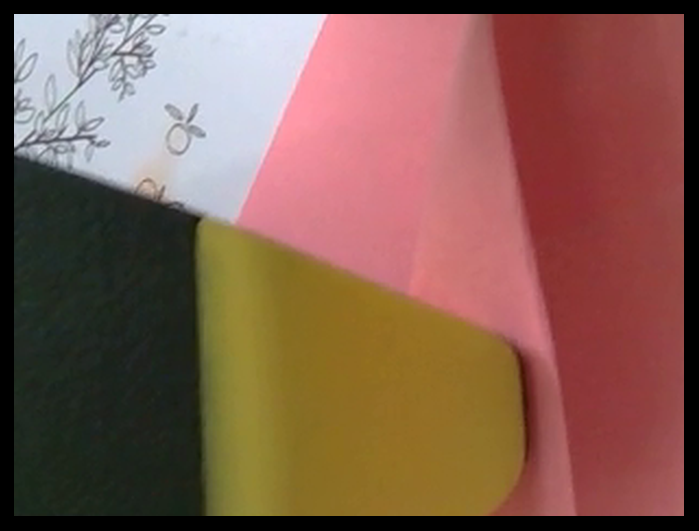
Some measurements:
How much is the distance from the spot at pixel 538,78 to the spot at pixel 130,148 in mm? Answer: roughly 87 millimeters
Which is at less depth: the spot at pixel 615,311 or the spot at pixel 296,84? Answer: the spot at pixel 615,311
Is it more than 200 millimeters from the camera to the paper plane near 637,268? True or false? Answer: false
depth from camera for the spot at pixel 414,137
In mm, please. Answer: roughly 125 millimeters
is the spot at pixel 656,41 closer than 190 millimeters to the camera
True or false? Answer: true
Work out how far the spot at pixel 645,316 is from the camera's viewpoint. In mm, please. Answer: roughly 104 millimeters
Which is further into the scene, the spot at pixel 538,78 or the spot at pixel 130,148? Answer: the spot at pixel 130,148
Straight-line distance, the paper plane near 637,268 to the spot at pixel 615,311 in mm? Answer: roughly 6 millimeters
